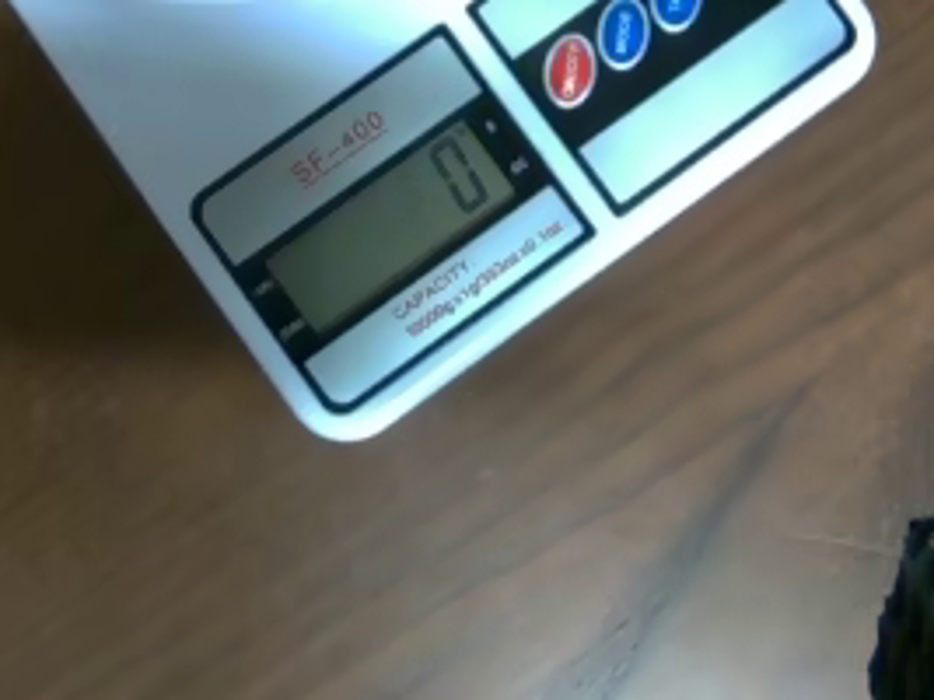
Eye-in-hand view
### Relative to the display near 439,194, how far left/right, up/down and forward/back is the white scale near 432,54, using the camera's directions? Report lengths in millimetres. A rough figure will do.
left 1mm, up 30mm and forward 2mm

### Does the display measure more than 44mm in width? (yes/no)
no

